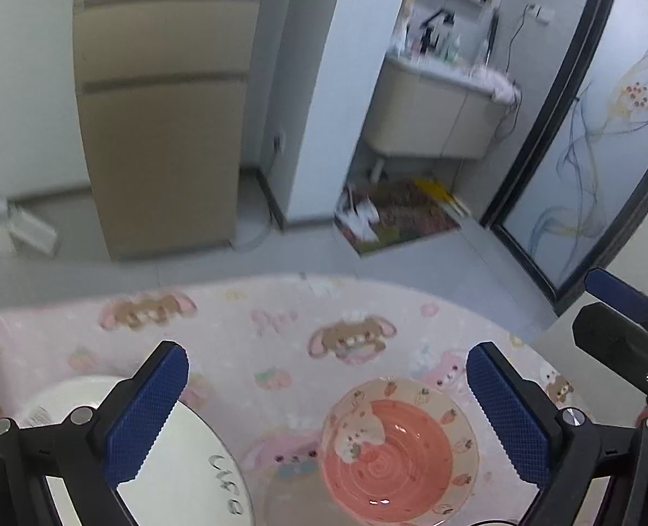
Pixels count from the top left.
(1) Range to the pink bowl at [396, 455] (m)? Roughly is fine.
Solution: 0.25 m
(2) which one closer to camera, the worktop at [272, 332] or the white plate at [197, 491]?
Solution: the white plate
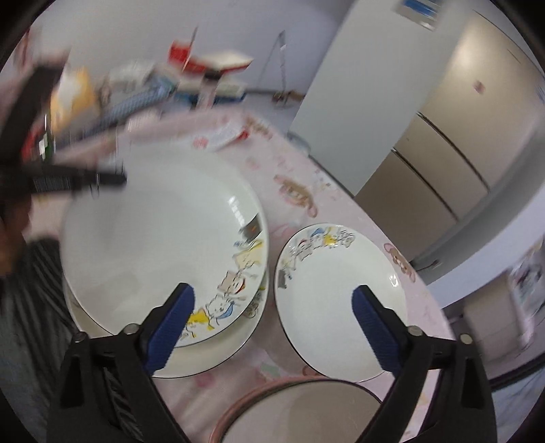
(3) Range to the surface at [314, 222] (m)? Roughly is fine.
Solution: 0.32 m
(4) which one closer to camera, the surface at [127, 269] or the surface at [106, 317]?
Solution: the surface at [106, 317]
